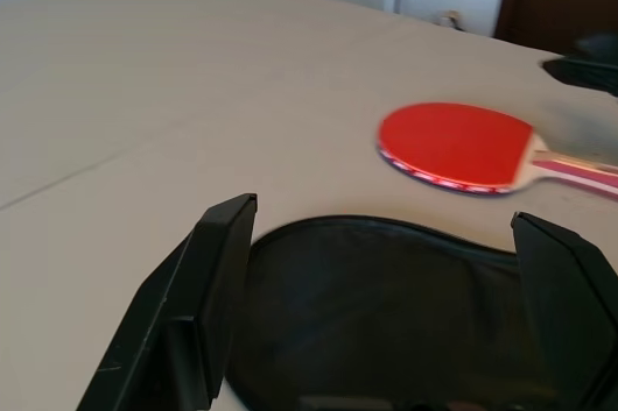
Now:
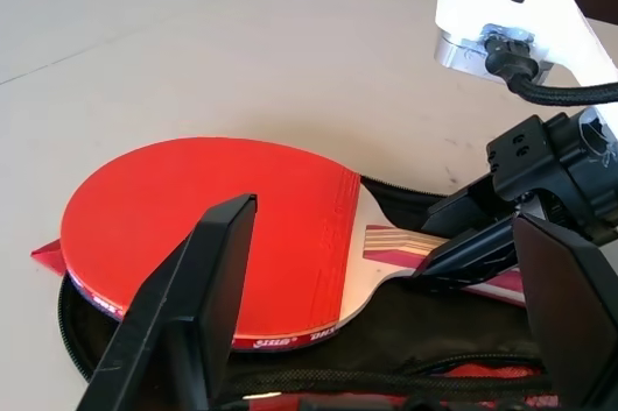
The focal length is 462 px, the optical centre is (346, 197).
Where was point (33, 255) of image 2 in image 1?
hidden
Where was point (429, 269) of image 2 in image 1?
moved
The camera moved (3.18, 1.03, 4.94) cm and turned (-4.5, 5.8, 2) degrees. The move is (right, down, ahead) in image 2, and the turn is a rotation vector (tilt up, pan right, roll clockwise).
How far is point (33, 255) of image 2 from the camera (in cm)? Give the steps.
In image 1: hidden, so can't triangulate
Depth ≈ 25.7 cm
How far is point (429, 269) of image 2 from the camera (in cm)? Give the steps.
In image 1: it moved, so can't triangulate
Depth ≈ 24.0 cm
